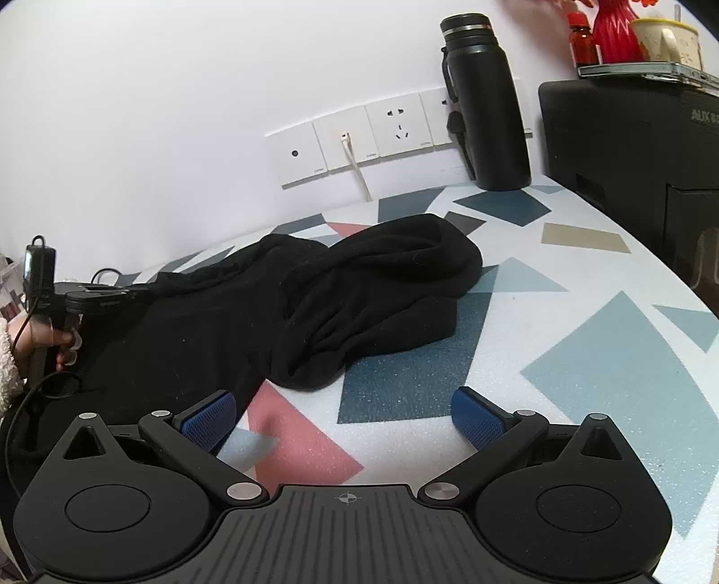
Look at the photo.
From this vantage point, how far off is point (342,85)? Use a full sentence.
Point (342,85) is at a depth of 0.385 m.
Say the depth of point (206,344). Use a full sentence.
From where the picture was taken, point (206,344) is about 0.249 m away.
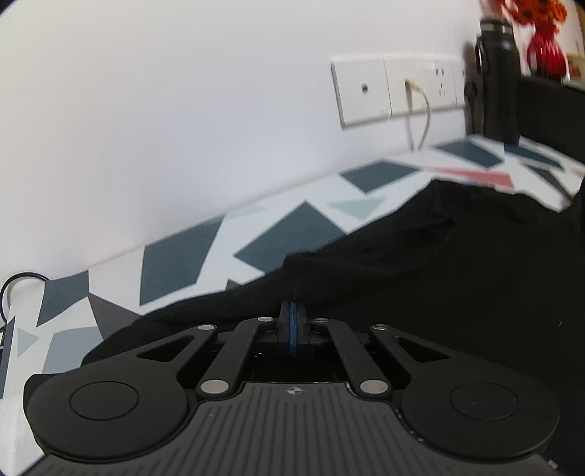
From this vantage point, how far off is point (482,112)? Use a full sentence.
Point (482,112) is at a depth of 0.348 m.
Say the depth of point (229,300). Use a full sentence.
From where the picture was taken, point (229,300) is about 0.156 m away.
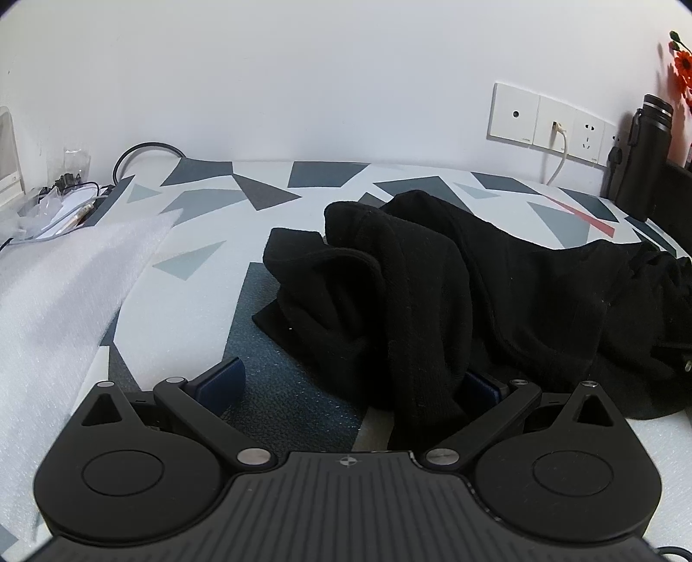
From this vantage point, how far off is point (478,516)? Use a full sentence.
Point (478,516) is at a depth of 0.042 m.
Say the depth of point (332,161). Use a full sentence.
From where the picture was taken, point (332,161) is about 0.412 m away.
